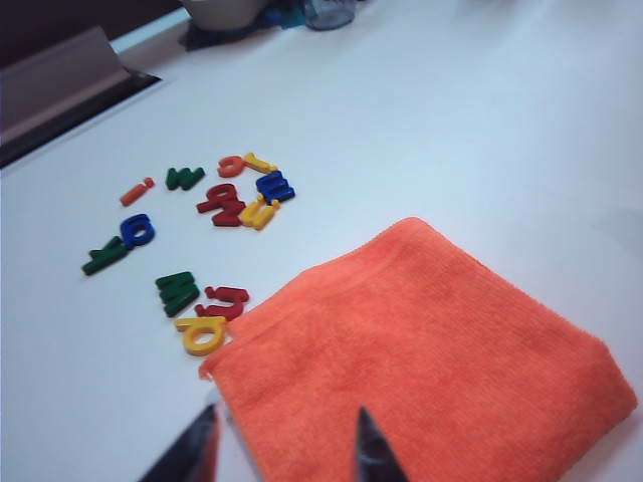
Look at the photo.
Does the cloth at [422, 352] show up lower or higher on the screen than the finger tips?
Higher
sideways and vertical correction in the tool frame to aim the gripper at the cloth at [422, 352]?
2.0 in right; 2.8 in down
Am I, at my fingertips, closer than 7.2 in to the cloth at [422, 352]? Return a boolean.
True
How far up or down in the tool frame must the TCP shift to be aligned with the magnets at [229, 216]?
2.6 in down
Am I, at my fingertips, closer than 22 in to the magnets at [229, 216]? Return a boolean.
True
